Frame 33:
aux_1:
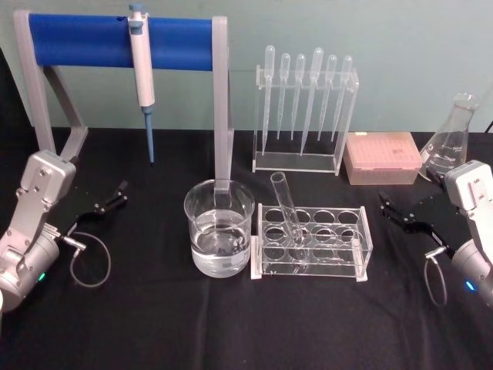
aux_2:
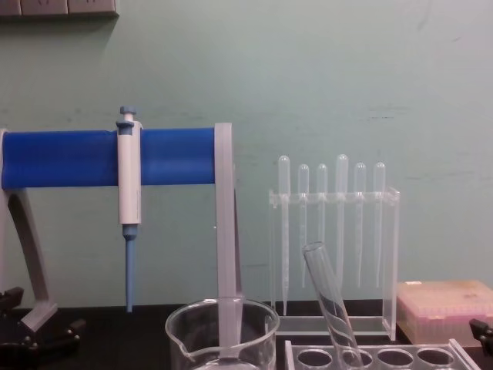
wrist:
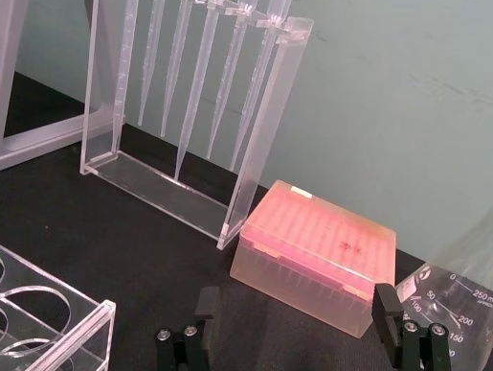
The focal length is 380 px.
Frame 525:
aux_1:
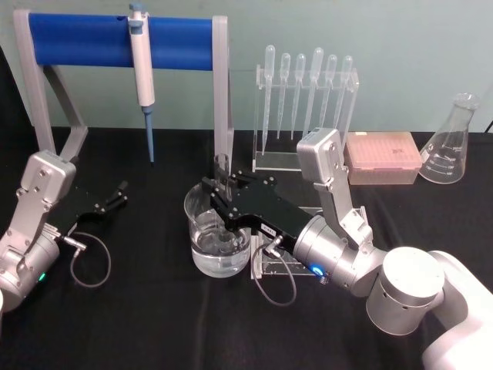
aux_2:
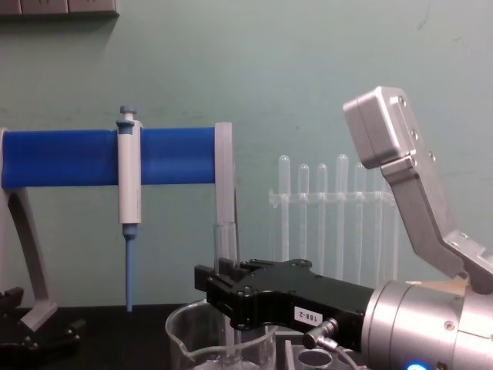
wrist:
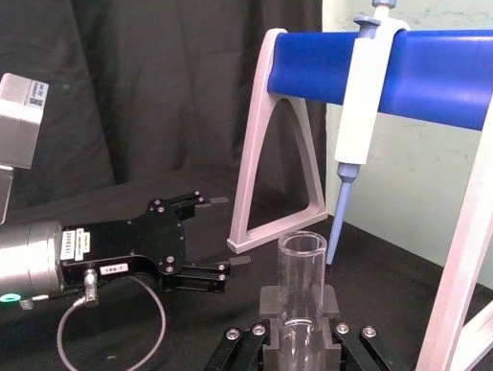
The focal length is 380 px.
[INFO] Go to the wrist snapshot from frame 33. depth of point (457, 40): 541mm.
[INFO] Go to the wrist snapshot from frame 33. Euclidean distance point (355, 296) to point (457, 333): 70mm.
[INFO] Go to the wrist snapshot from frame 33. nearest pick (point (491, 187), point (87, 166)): Point (87, 166).
